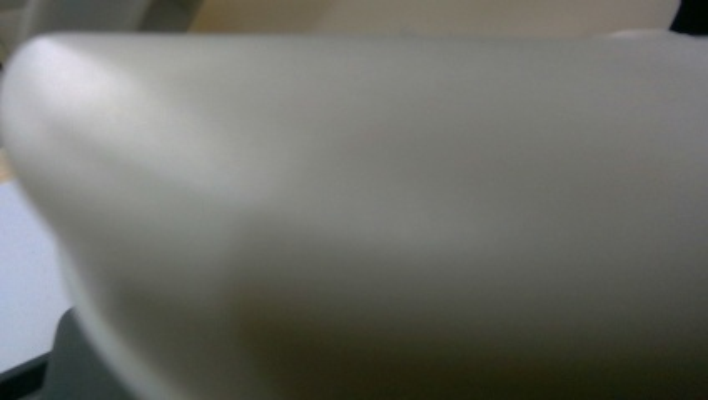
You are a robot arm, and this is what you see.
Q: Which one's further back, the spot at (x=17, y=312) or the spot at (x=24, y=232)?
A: The spot at (x=24, y=232).
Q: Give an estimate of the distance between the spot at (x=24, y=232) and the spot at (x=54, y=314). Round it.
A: 0.06m.
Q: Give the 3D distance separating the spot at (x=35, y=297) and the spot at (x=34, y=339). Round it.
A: 0.02m.
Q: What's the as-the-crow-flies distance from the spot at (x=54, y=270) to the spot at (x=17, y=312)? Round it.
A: 0.02m.
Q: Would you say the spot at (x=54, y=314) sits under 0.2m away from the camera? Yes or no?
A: Yes.
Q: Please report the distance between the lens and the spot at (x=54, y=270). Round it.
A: 0.15m.
